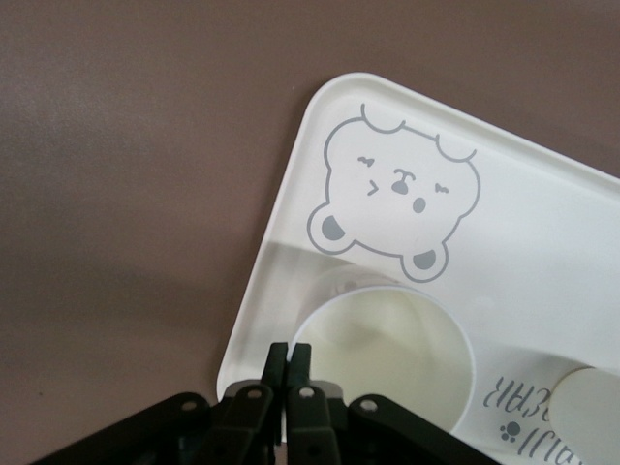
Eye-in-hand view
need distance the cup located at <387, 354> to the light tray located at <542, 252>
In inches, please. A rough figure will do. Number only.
5
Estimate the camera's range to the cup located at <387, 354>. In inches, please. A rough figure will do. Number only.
9
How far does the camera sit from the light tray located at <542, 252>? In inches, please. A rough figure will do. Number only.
10
